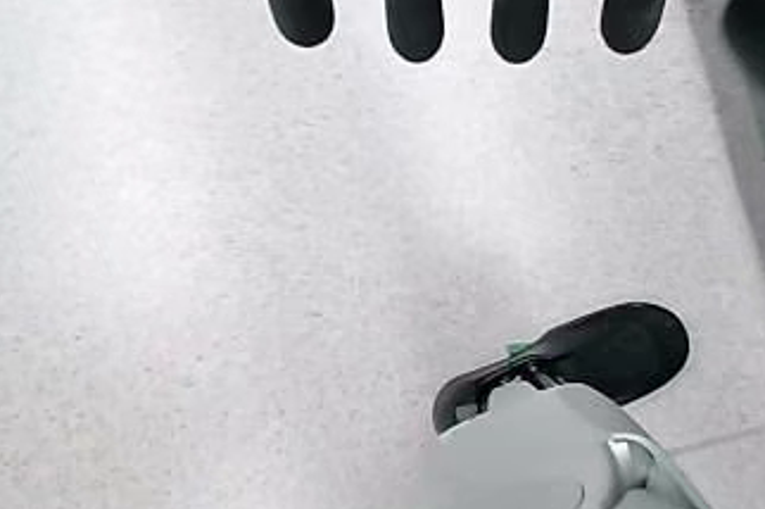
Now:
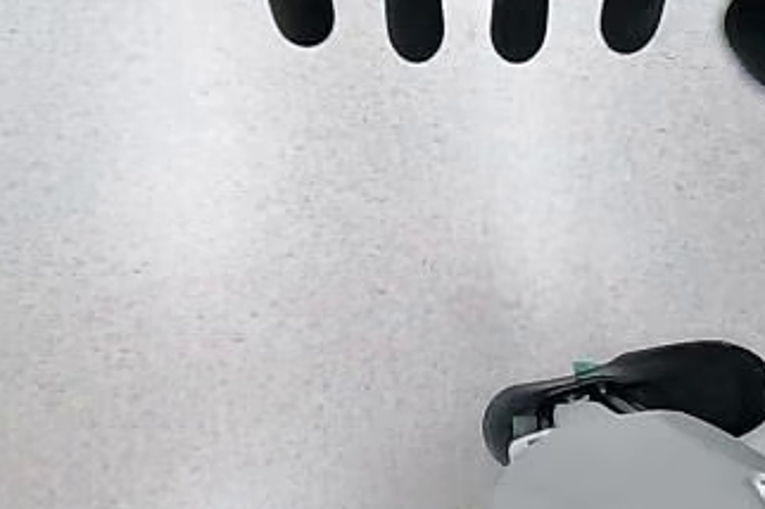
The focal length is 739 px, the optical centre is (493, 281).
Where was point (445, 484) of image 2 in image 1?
[408, 480]
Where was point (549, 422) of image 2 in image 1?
[484, 407]
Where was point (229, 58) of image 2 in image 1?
[128, 117]
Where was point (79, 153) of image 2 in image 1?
out of view
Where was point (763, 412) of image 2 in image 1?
[683, 360]
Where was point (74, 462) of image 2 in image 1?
out of view
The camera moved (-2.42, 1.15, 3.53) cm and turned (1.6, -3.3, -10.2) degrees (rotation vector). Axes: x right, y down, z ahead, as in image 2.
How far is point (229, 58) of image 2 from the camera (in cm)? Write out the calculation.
Match in image 1: (128, 117)
Lens distortion: small
Without the rotation = (128, 117) rotated by (-1.6, 3.3, 10.2) degrees = (213, 86)
Parallax in y = 86 - 58 = 28 px
Pixels from centre = 86 - 281 = -195 px
Depth = (focal length * move down - pixels from centre * move ahead) / parallax = (739 * 1.15 - (-195) * 3.53) / 28 = (849.85 - (-688.35)) / 28 = 1538.2 / 28 = 54.9 cm
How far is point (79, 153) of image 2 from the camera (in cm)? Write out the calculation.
Match in image 1: out of view, so can't triangulate
Depth: about 54.3 cm
